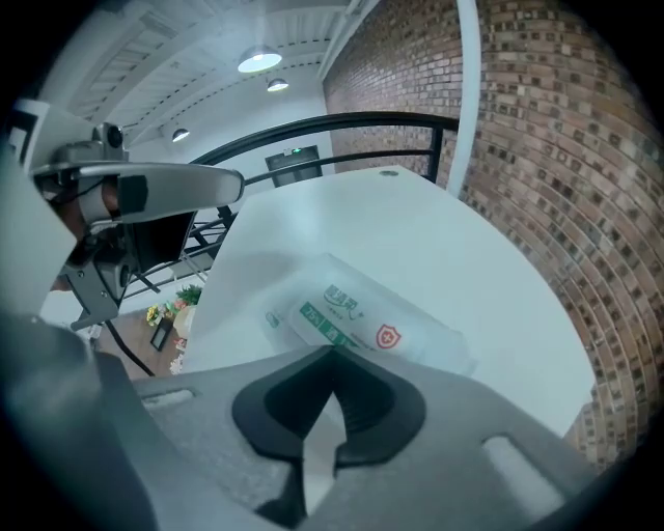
Question: For my depth test, please say which of the surface at (467, 189) and the surface at (303, 198) is the farther object. Reply in plain English.
Answer: Of the surface at (467, 189) and the surface at (303, 198), the one sitting further away is the surface at (467, 189).

Question: The surface at (348, 133) is it farther from camera than the surface at (256, 212)? (Y/N)
Answer: Y.

Question: Depth to the surface at (408, 180), please. [centimetres] Reply in plain English.
Answer: The surface at (408, 180) has a depth from the camera of 40.9cm.

Question: distance camera the surface at (202, 159)
[centimetres] Reply in plain English.
Answer: The picture puts the surface at (202, 159) at a depth of 56.4cm.

Question: Checking: how far is the surface at (277, 196) from my camera right now (centimetres)? Reply in plain English.
Answer: Relative to the camera, the surface at (277, 196) sits at a depth of 46.5cm.

Question: what's the real distance the surface at (348, 133) to the surface at (202, 159)
[centimetres] Reply in plain English.
Answer: The straight-line distance between the surface at (348, 133) and the surface at (202, 159) is 329.5cm.

